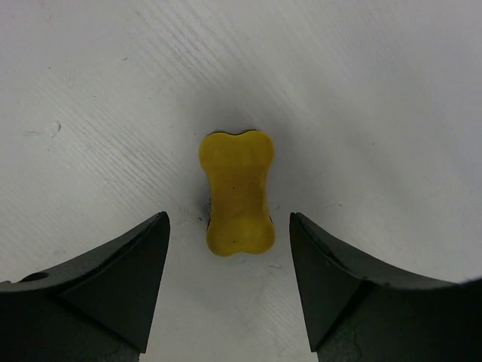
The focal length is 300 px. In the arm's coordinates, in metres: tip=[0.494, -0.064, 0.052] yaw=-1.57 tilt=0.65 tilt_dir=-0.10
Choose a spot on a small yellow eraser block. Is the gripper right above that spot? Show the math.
Small yellow eraser block: pixel (236, 161)
Spot straight below the gripper: (228, 209)
Error right in the image ≈ 0.004 m
Error up in the image ≈ 0.026 m
Image right, in the arm's axes = (cos(yaw), sin(yaw)) = (cos(-1.57), sin(-1.57)) = (0.001, -1.000)
Image up, in the arm's axes = (-sin(yaw), cos(yaw)) = (1.000, 0.001)
Move = error right × image right + error up × image up = 0.004 × (0.001, -1.000) + 0.026 × (1.000, 0.001) = (0.026, -0.004) m
Target = tip + move = (0.494, -0.064) + (0.026, -0.004) = (0.520, -0.068) m
Distance to move = √(0.026² + (-0.004)²) = 0.026 m
Lined up (within 0.02 m)? 0.026 ≥ 0.02, so no
